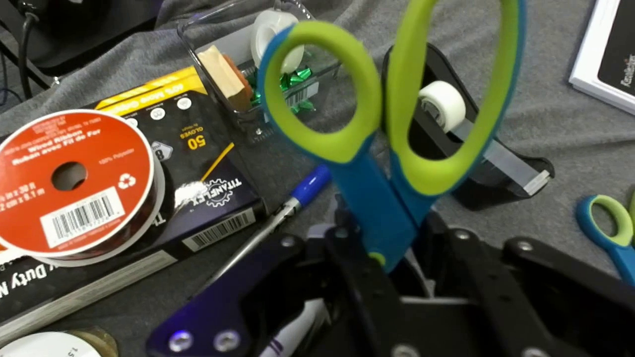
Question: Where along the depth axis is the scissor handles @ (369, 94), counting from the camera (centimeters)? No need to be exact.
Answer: Approximately 11 cm.

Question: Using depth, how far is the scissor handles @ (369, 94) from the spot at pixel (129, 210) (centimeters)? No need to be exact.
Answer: Approximately 17 cm.

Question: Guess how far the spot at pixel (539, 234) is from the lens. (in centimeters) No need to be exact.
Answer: Approximately 32 cm.

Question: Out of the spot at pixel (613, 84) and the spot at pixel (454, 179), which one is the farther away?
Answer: The spot at pixel (613, 84).

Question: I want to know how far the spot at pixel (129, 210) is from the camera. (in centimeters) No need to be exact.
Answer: Approximately 22 cm.

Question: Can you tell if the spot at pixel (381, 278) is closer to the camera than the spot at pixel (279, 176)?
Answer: Yep.

